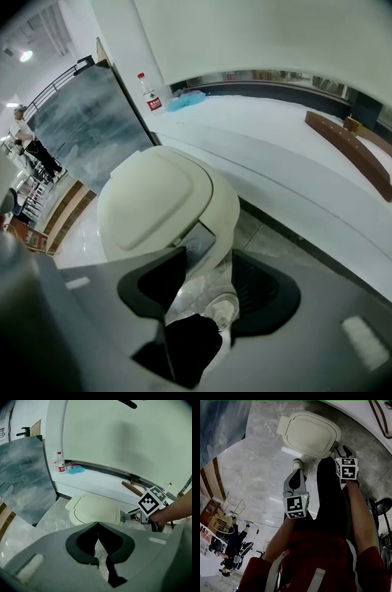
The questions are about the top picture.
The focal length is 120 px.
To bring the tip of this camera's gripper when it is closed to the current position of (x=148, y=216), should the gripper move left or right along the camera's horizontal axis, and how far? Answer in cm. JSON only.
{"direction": "left", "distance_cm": 6.7}

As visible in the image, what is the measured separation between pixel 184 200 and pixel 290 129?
269mm

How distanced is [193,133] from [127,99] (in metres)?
0.530

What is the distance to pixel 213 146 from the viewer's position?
329mm

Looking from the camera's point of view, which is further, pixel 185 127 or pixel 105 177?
pixel 105 177

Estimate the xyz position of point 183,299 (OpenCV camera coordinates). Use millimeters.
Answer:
(-63, 427, 388)

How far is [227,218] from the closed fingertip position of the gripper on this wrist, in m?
0.047

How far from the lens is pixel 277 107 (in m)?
0.247

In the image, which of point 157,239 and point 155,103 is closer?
point 157,239

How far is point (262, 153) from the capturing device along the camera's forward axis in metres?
0.211

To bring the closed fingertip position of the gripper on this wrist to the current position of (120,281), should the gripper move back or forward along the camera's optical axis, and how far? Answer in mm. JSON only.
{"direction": "back", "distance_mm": 64}

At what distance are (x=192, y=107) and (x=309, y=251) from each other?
0.766 metres

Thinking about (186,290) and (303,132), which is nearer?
(303,132)

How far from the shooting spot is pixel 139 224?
0.140 metres

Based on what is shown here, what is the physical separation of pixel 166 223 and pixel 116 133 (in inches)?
28.03

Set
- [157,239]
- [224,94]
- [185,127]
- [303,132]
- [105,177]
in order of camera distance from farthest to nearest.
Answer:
[105,177] > [224,94] > [185,127] > [303,132] > [157,239]

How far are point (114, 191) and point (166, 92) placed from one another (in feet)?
2.401

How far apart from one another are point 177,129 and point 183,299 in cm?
68.3

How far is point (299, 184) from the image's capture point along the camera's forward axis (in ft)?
0.603

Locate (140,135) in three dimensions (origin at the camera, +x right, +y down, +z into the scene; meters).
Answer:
(-0.355, -0.372, 0.653)

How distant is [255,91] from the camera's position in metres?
0.320

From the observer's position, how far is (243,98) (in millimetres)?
351

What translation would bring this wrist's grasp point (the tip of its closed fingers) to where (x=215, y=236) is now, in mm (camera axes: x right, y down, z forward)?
(14, -8, 11)

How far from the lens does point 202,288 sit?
1.285 feet

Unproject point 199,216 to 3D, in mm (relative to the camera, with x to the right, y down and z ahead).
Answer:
(4, 23, 129)

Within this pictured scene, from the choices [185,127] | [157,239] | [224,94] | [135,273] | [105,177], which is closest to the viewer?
[135,273]

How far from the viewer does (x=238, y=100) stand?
34.6 centimetres
